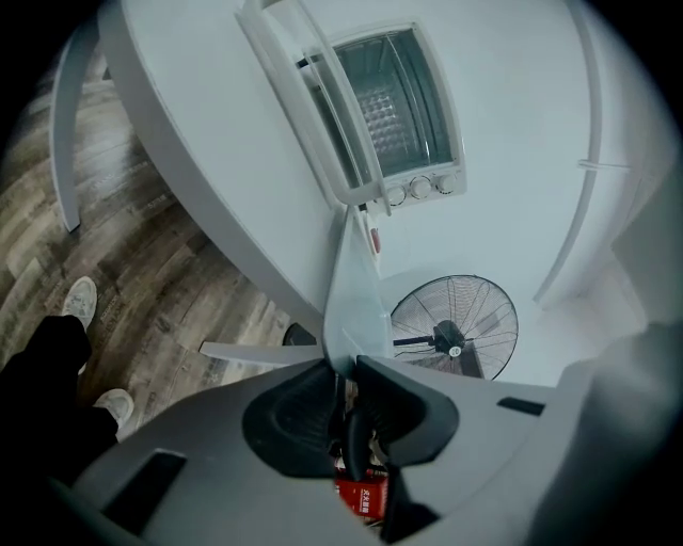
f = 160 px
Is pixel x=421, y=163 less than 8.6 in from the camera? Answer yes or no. no
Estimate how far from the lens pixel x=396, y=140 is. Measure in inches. 10.6 in
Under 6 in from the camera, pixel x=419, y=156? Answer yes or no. no
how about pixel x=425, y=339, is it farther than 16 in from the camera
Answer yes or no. yes
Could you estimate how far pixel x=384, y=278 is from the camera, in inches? 35.6 in
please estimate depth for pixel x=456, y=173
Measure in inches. 10.9 in
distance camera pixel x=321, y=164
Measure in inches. 5.5 in
